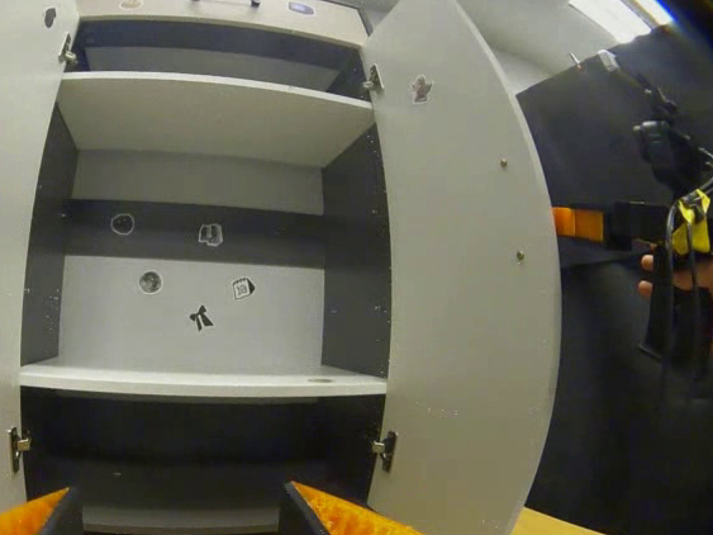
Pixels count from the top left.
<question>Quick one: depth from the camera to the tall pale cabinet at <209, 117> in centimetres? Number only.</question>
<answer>55.1</answer>
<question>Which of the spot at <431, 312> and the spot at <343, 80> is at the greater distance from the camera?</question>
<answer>spot at <343, 80></answer>
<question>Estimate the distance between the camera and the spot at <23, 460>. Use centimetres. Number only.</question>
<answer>27.7</answer>
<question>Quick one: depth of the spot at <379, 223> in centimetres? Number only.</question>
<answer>57.9</answer>
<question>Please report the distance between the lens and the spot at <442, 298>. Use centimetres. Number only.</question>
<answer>44.0</answer>
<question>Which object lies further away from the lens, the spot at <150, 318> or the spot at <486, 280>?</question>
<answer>spot at <150, 318></answer>
